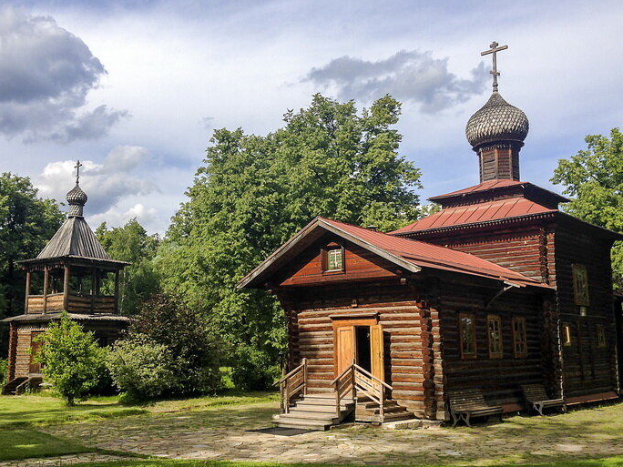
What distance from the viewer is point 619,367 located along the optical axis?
3065 cm

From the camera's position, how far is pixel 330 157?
37289mm

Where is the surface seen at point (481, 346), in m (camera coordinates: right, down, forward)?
(5.40, 3.59, 20.95)

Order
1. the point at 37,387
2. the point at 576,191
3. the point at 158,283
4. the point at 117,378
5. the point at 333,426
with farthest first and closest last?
the point at 158,283, the point at 576,191, the point at 37,387, the point at 117,378, the point at 333,426

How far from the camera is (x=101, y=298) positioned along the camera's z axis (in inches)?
1344

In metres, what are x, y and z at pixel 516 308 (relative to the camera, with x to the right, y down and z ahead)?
(7.24, 2.63, 23.27)

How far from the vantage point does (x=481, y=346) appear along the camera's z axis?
68.7 ft

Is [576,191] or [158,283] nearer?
[576,191]

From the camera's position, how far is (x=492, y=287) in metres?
20.7

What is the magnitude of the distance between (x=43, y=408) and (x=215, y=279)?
1081 centimetres

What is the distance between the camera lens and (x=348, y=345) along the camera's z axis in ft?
66.7

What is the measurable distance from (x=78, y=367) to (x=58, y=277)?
57.9ft

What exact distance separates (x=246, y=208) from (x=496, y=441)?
63.1 feet

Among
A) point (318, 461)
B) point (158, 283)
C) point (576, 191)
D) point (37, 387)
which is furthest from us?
point (158, 283)

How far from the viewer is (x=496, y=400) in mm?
21205

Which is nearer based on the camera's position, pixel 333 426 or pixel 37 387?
pixel 333 426

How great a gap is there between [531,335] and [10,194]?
3793 cm

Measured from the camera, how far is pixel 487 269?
72.8ft

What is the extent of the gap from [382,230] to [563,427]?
54.0 ft

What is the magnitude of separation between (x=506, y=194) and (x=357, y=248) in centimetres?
1029

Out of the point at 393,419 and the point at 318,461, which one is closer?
the point at 318,461

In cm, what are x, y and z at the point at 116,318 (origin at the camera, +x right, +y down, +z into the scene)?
(-999, 433, 3361)

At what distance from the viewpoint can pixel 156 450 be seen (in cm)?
1411
